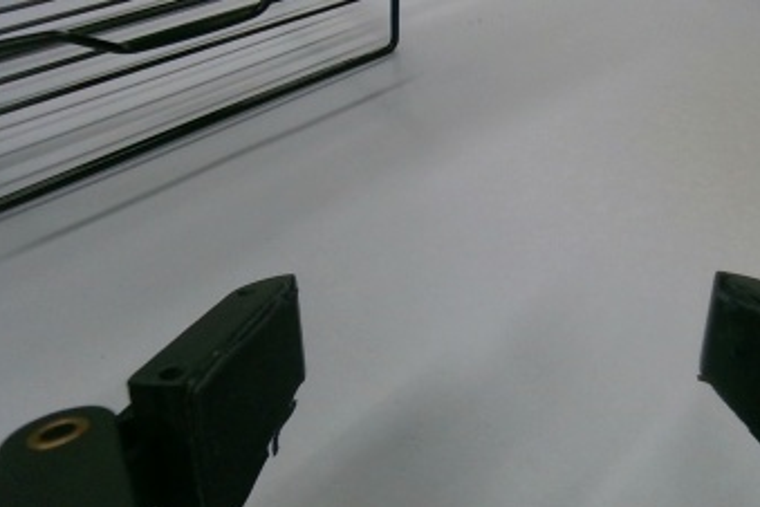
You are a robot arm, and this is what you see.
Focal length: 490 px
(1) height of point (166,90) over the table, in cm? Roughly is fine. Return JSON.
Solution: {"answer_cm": 0}
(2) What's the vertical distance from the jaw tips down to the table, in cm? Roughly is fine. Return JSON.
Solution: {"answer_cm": 4}
